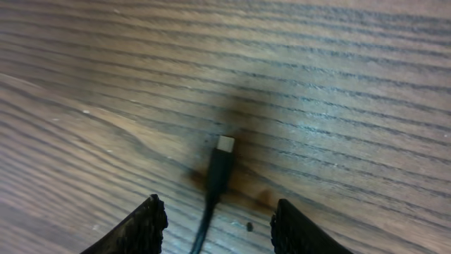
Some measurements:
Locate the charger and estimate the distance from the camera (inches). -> 222,168, 4.7 inches
